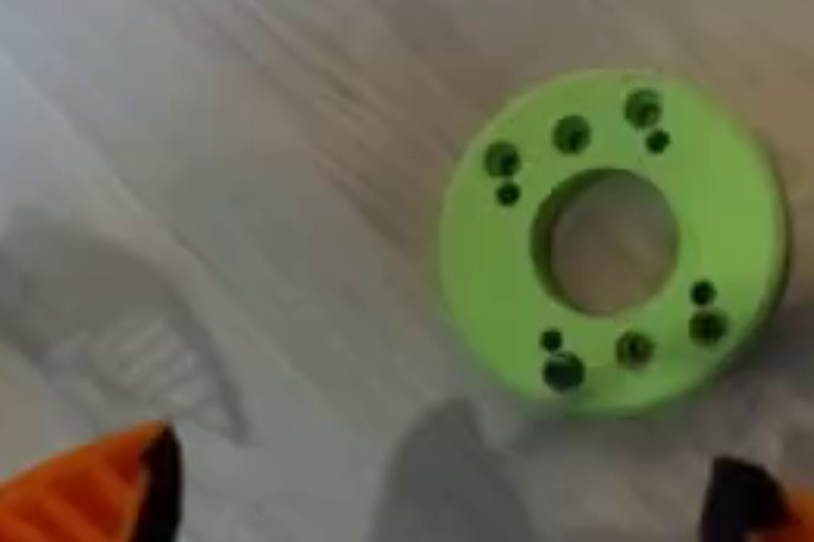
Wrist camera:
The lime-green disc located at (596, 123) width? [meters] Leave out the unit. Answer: 0.087
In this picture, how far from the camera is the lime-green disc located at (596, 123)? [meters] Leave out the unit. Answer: 0.293
